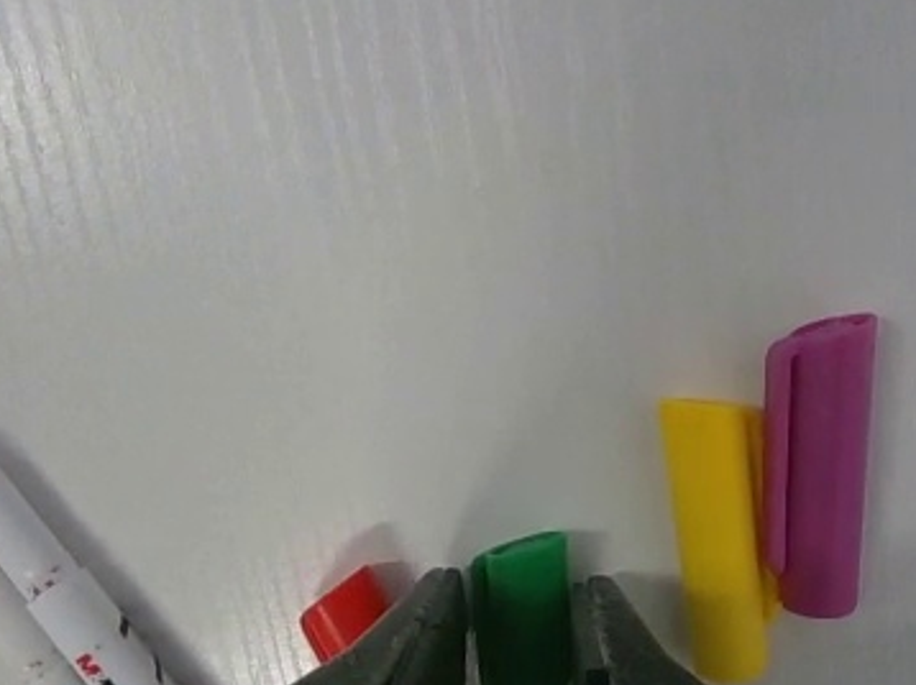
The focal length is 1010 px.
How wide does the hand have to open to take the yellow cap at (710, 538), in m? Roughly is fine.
roughly 0.01 m

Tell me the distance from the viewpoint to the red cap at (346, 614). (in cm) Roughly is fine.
That's 14 cm.

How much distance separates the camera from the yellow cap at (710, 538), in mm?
139 mm.

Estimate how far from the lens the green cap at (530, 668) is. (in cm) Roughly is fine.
14 cm.

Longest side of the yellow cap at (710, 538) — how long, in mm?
Best guess, 42 mm.

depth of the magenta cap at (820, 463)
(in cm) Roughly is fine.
Looks like 14 cm.

